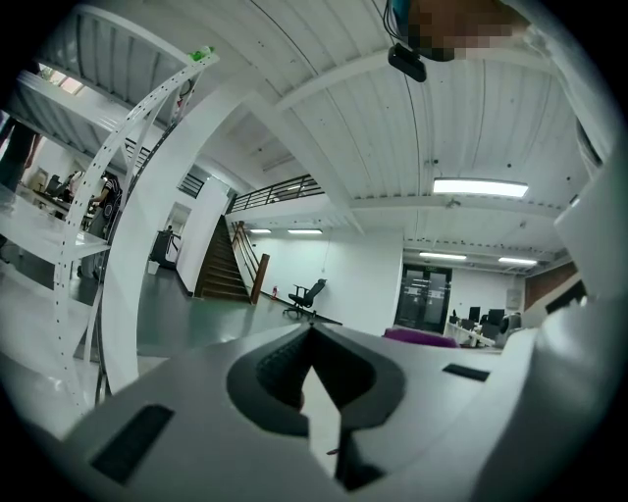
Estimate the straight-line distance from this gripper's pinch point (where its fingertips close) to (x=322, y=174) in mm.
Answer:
2153

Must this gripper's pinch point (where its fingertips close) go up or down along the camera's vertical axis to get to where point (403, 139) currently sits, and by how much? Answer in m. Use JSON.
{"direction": "up", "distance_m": 1.319}

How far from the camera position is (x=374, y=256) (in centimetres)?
350.4

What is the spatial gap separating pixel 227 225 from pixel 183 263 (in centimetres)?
303.3

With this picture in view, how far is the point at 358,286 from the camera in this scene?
3.462 meters

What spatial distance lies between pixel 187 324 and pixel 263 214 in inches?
137.24

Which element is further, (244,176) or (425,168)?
(244,176)

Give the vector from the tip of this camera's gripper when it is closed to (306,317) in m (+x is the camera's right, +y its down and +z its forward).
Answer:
(-0.171, 1.623, 3.373)

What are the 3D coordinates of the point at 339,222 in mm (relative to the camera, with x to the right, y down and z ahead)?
(690, -749, 3873)

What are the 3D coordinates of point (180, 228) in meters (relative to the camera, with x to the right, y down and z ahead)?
(-5.494, -0.872, 4.860)

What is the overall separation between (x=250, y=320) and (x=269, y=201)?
3.950 meters

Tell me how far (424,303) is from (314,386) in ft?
16.893

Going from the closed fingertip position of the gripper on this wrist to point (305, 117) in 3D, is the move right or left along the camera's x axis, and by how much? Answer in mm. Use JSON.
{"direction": "left", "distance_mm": 94}

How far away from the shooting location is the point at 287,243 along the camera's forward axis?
16.738 feet

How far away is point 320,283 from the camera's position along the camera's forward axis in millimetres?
3720

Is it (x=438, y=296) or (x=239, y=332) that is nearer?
(x=239, y=332)

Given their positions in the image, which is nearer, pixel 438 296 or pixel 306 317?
pixel 306 317

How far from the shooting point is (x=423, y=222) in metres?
2.741

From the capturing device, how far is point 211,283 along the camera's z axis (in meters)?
2.796

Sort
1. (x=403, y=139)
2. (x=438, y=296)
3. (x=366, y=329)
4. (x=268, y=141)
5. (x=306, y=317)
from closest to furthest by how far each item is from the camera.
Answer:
(x=403, y=139) → (x=366, y=329) → (x=306, y=317) → (x=438, y=296) → (x=268, y=141)

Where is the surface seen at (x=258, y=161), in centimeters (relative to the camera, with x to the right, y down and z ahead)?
(-265.2, -432.5, 631.9)

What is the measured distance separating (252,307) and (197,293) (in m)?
1.184

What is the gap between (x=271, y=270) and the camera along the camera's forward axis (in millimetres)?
5083

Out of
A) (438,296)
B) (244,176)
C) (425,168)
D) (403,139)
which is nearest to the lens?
(403,139)

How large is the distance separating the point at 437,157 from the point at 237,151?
7.523 metres

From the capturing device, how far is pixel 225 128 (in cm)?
452.0

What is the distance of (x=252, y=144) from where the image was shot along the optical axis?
5.334 metres
